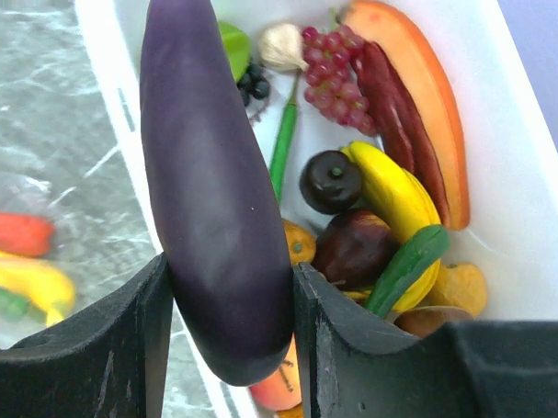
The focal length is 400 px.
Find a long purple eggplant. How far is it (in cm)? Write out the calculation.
Location: (209, 175)
Endpoints: (152, 205), (267, 174)
Size in the image = √((267 − 152)² + (205 − 174)²) = 119 px
Physical size ≈ 4.0 cm
Distance = focal length × physical size ÷ size in the image = 400 × 4.0 ÷ 119 = 13.4 cm
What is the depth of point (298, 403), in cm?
33.8
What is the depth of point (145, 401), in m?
0.104
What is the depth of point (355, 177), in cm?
38.0
